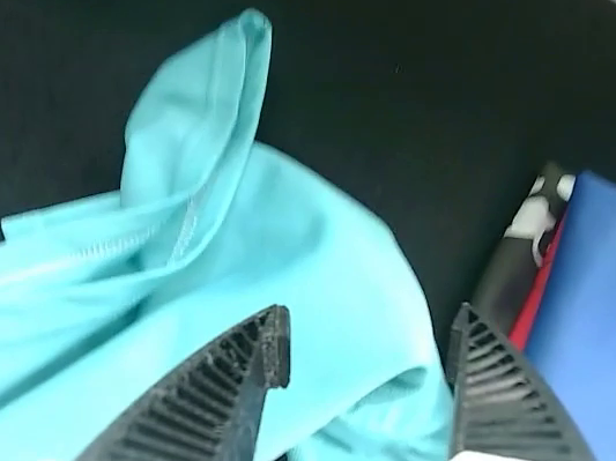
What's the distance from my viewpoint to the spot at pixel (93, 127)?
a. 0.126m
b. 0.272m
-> b
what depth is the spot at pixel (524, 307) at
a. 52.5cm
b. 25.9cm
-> b
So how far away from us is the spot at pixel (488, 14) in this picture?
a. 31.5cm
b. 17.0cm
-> a
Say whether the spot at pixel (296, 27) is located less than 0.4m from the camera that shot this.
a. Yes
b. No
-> a
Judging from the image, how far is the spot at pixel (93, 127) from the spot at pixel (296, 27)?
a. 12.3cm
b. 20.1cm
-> a
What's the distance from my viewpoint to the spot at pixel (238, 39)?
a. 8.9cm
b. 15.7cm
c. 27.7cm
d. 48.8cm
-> c
